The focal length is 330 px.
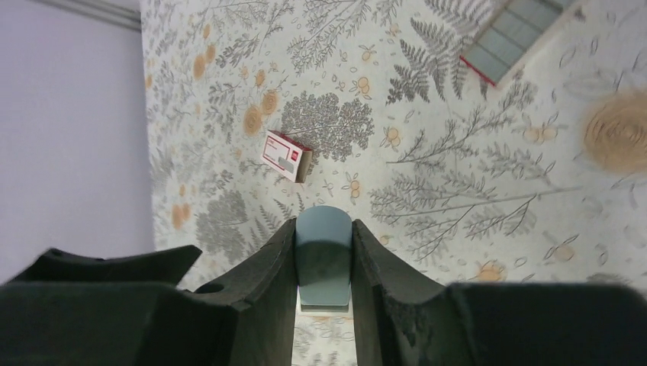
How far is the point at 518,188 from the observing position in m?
0.220

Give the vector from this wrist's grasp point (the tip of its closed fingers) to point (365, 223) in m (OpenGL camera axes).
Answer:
(0.036, -0.015, -0.157)

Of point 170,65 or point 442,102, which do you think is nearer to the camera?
point 442,102

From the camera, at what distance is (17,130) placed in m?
0.583

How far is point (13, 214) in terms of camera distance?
56.5 centimetres

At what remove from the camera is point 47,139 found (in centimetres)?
61.1

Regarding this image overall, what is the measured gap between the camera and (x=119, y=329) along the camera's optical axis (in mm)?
31

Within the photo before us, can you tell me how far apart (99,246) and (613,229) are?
2.536 ft

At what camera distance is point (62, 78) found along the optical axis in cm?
64.1

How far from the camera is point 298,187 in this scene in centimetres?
36.8

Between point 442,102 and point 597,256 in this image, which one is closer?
point 597,256

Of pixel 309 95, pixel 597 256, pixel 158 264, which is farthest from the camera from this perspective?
pixel 309 95

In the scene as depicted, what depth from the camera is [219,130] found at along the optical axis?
1.592 ft

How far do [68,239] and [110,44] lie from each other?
1.381ft

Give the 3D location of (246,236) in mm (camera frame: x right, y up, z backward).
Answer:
(-106, -67, -440)

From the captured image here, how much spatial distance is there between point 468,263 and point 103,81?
78.3 cm

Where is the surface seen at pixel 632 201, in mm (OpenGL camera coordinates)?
(170, -8, -181)

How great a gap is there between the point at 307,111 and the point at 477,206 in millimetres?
199

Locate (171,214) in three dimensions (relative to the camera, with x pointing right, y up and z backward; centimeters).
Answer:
(-28.8, -5.2, -61.0)

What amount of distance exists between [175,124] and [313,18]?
35.8 centimetres

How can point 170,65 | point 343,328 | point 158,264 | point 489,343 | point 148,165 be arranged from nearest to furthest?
point 489,343 < point 158,264 < point 343,328 < point 170,65 < point 148,165

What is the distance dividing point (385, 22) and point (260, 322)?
0.290 metres

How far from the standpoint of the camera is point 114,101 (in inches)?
27.55

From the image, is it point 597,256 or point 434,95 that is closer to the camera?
point 597,256

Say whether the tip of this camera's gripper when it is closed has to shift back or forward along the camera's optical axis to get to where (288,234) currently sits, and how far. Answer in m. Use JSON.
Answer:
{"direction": "back", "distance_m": 0.027}

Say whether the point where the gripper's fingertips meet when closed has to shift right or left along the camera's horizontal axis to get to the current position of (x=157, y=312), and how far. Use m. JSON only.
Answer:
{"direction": "left", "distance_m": 0.016}

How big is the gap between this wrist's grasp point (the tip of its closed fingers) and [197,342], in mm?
109
